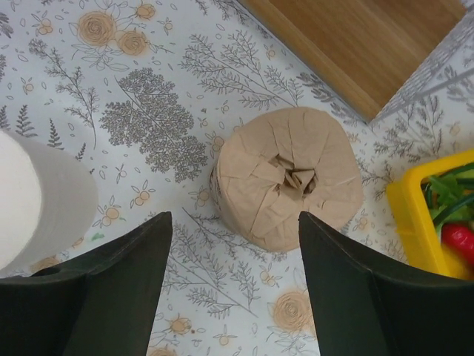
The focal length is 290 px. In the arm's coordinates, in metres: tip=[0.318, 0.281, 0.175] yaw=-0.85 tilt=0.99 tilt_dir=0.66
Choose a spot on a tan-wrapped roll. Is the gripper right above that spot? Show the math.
Tan-wrapped roll: at (285, 179)
Going straight down, the gripper lands at: (228, 217)
Offset right in the picture ~ 0.041 m
Offset up in the picture ~ 0.027 m
Picture right, in the arm's axes = (cos(yaw), sin(yaw)) = (cos(-0.85), sin(-0.85)) = (0.660, -0.751)
Picture up, in the arm's axes = (-sin(yaw), cos(yaw)) = (0.751, 0.660)
Move = offset right * picture right + offset up * picture up = 0.041 * (0.660, -0.751) + 0.027 * (0.751, 0.660) = (0.047, -0.013) m
Target = tip + move = (0.318, 0.281) + (0.047, -0.013) = (0.365, 0.268) m
Distance to move = sqrt(0.047**2 + (-0.013)**2) = 0.049 m
Lined up (within 0.02 m)? 0.049 >= 0.02, so no
